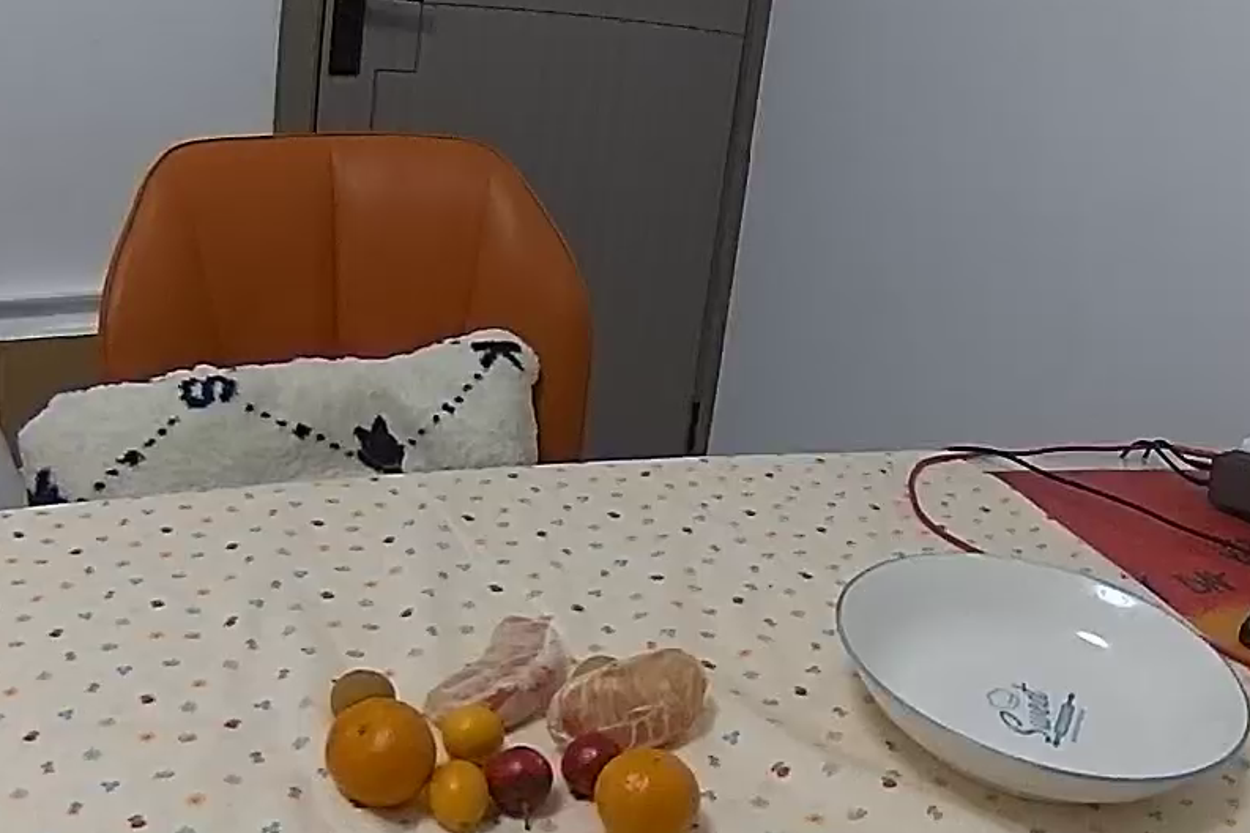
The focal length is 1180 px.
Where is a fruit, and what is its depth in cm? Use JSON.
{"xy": [377, 753], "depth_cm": 42.3}
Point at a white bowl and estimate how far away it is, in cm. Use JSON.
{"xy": [1044, 680], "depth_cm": 57.9}
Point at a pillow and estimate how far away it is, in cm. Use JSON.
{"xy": [448, 403], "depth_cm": 104.6}
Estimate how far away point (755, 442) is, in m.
2.227
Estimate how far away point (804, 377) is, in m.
2.044
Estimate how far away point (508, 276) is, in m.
1.108
